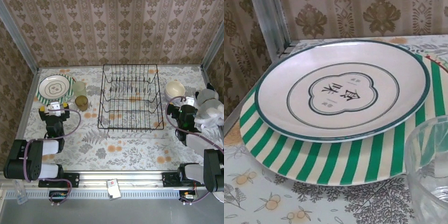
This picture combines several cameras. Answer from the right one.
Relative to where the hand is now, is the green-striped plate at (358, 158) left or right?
From what I can see, right.
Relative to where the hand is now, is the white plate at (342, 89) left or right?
From what I can see, right.
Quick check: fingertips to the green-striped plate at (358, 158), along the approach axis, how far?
Approx. 11.9 centimeters.
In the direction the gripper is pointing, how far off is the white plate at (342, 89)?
Something like 21.9 centimeters.
